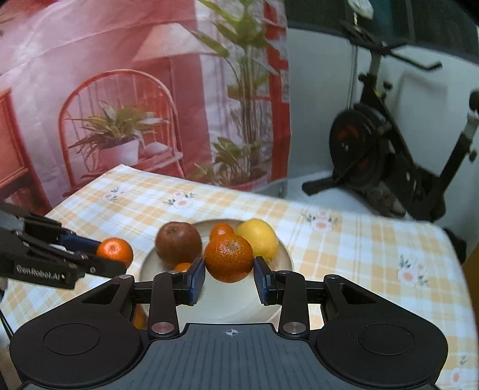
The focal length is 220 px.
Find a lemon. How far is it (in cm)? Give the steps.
Position in the image: (255, 230)
Edge pixels: (246, 221), (274, 256)
Size in pixels = sqrt((274 - 246)^2 + (256 - 221)^2) = 45 px
Actual size: about 5.7 cm
Distance from the camera = focal length * actual size / size in pixels = 220 * 5.7 / 45 = 27.9 cm
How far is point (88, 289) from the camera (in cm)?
27.4
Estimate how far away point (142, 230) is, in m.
0.383
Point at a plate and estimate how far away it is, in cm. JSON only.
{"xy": [221, 302], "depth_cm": 25.3}
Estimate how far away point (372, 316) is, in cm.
5.3
